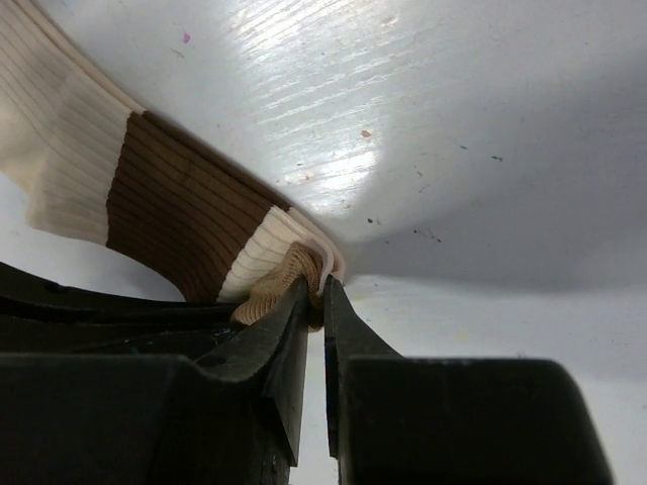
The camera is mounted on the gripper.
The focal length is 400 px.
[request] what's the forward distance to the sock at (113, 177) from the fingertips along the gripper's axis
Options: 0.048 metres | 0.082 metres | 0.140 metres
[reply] 0.048 metres
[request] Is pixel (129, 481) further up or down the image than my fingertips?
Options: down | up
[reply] down
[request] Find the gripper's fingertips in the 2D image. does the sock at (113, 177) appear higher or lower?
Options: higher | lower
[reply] higher
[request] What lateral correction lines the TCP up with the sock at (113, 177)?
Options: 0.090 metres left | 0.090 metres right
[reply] 0.090 metres left
